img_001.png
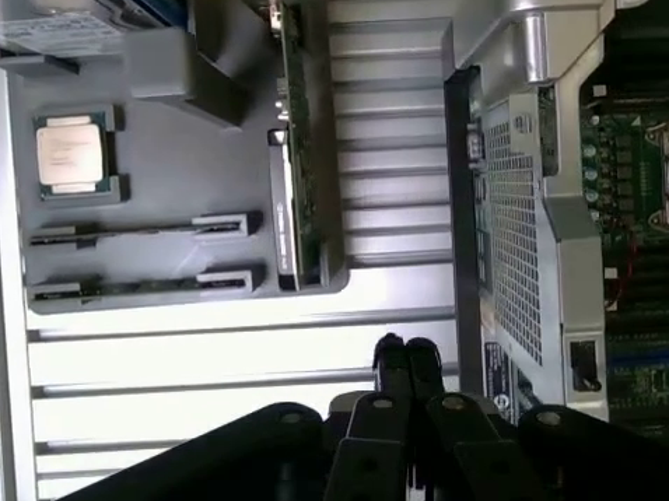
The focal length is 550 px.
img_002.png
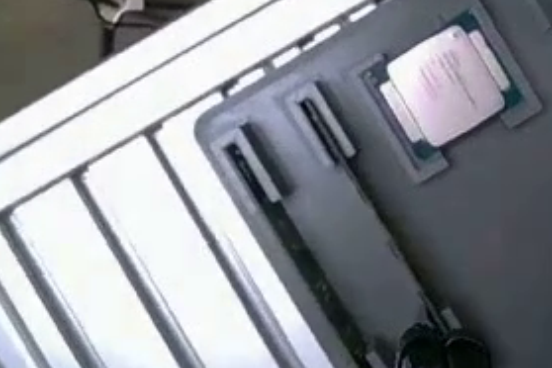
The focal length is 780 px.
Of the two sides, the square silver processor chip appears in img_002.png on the right.
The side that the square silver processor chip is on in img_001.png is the left.
